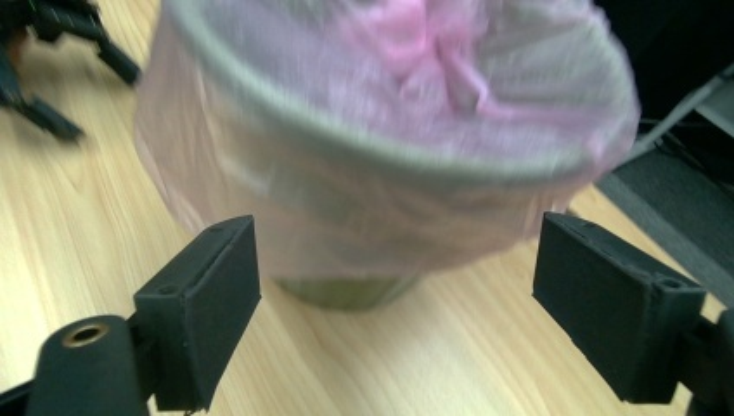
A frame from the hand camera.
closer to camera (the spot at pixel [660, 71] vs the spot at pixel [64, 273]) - the spot at pixel [64, 273]
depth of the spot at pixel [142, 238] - 28.4cm
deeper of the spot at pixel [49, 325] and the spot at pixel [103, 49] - the spot at pixel [103, 49]
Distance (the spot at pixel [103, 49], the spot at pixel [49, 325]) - 24.5cm
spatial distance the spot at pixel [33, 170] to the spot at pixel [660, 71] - 203.0cm
